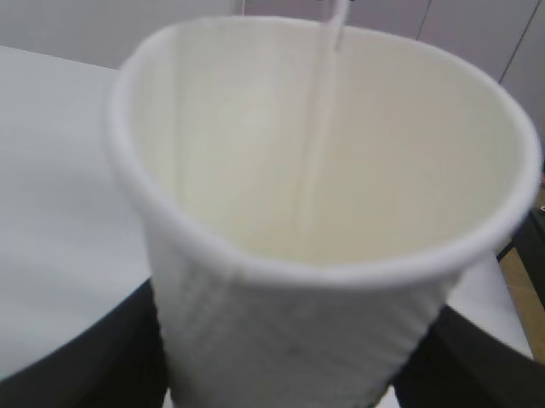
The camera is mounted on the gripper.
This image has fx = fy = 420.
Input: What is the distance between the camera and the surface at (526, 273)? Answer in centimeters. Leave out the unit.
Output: 30.4
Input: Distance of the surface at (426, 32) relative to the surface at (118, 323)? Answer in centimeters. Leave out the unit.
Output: 148.1
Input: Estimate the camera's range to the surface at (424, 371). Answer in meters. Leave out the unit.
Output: 0.090
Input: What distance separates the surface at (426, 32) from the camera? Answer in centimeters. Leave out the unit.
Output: 136.3
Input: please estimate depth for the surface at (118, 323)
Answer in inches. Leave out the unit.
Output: 3.5
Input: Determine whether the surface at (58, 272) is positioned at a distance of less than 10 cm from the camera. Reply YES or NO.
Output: NO
